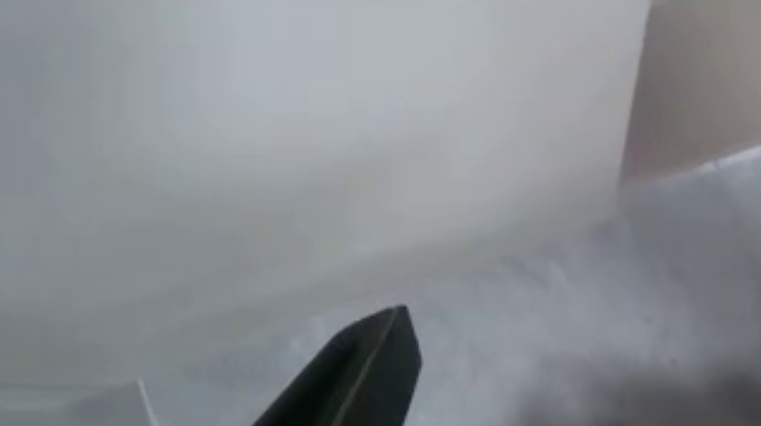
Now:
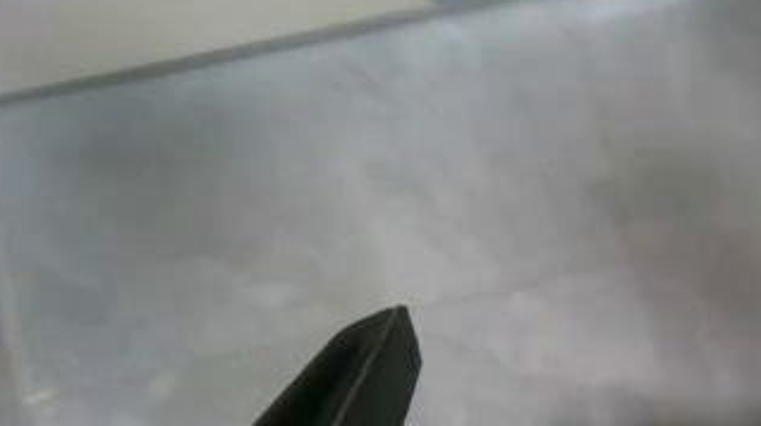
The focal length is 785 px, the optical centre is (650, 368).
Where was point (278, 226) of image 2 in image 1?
out of view
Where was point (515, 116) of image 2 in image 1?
[686, 293]
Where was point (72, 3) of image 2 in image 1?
[311, 292]
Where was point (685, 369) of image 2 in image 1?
out of view
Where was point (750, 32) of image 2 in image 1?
out of view
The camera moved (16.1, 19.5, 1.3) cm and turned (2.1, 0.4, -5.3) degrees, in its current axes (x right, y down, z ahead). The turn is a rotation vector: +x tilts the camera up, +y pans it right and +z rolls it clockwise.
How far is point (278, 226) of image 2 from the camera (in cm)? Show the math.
Same point in image 1: out of view, so can't triangulate
Depth by eye ≈ 70.3 cm
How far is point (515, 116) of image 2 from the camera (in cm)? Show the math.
Same point in image 1: (686, 293)
Lens distortion: small
With the camera's turn undone = (686, 293) rotated by (-2.1, -0.4, 5.3) degrees = (686, 325)
Disparity in y = 325 - 116 = 209 px
Pixels from centre = 325 - 368 = -43 px
Depth = (focal length × move down - pixels from centre × move ahead) / disparity = (785 × 19.5 - (-43) × 1.3) / 209 = (15307.5 - (-55.9)) / 209 = 15363.4 / 209 = 73.5 cm
